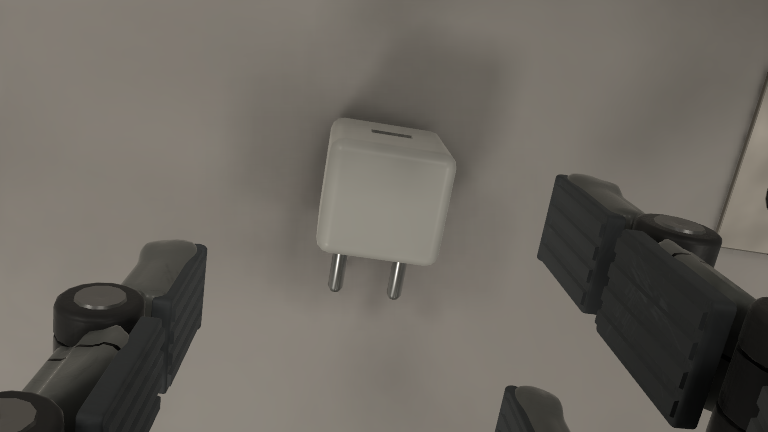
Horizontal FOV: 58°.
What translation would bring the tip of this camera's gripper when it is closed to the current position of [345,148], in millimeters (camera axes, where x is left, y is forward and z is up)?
(7, 44, 44)

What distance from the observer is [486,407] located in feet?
0.860

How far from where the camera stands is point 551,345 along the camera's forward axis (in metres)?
0.256

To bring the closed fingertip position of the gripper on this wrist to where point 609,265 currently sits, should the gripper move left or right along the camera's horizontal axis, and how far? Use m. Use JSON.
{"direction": "right", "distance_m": 0.045}

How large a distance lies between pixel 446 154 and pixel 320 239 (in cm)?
4.3

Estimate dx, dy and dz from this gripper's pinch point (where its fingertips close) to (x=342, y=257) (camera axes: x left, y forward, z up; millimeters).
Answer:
(10, 72, 13)

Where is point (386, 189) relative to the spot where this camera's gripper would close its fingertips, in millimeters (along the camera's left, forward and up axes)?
(-4, 48, 33)

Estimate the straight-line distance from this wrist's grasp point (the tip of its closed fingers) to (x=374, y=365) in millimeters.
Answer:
113

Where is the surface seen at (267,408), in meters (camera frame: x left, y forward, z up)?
(0.043, 0.257, -0.071)

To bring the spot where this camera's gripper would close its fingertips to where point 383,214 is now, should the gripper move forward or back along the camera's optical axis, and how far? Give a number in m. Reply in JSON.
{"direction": "forward", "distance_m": 0.050}

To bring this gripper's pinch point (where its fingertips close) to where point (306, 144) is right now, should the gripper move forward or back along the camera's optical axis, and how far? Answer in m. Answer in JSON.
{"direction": "forward", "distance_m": 0.083}

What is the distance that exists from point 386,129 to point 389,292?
0.170 feet

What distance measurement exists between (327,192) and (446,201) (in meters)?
0.033

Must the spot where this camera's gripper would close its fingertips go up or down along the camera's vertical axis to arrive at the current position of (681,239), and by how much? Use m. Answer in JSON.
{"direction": "up", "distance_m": 0.022}

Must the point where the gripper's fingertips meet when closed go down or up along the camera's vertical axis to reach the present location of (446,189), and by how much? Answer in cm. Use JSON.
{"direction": "up", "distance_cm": 3.4}

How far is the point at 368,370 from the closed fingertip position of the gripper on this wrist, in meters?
0.114

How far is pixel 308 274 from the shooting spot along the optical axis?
242 millimetres

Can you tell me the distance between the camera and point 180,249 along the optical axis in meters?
0.146

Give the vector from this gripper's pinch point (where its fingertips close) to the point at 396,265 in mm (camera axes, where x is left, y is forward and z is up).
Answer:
(-7, 74, 11)

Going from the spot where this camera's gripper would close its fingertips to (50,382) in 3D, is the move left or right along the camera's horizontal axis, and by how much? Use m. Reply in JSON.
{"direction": "left", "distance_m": 0.045}
